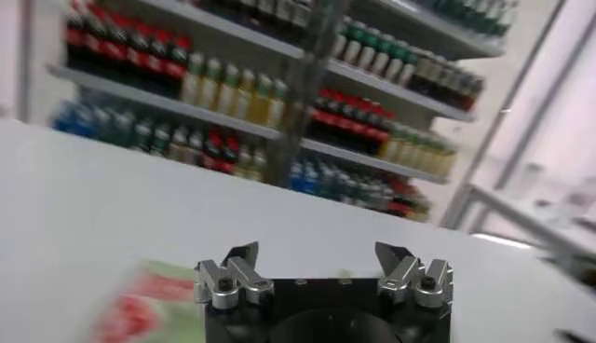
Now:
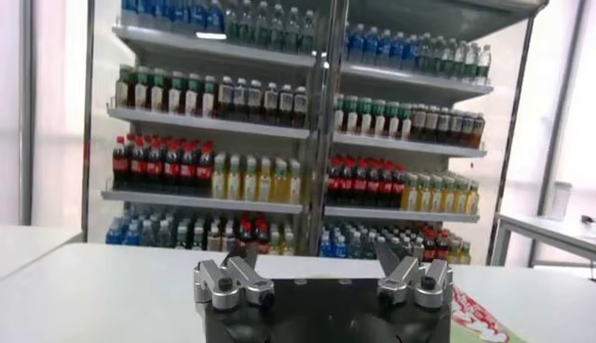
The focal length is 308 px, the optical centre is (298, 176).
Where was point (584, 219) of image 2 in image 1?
[539, 203]
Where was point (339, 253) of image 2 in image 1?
[308, 188]
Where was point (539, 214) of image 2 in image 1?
[498, 188]
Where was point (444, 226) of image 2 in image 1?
[413, 183]
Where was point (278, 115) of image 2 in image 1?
[273, 23]
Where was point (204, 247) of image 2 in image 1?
[165, 153]
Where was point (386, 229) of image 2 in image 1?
[358, 174]
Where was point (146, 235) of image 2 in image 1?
[99, 128]
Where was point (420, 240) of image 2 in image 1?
[388, 191]
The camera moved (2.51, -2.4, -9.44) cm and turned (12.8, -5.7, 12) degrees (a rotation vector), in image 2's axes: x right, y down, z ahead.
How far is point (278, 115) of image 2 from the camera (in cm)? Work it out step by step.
Match in image 1: (273, 23)
Lens distortion: small
Without the rotation = (273, 23) rotated by (-12.8, 5.7, -12) degrees = (283, 106)
Shift in y = 106 - 115 = -9 px, too small to triangulate
Depth: about 148.6 cm
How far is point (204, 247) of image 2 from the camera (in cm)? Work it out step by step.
Match in image 1: (165, 153)
Lens distortion: small
Without the rotation = (165, 153) rotated by (-12.8, 5.7, -12) degrees = (203, 246)
Shift in x = 203 - 204 = -1 px, too small to triangulate
Depth: about 145.6 cm
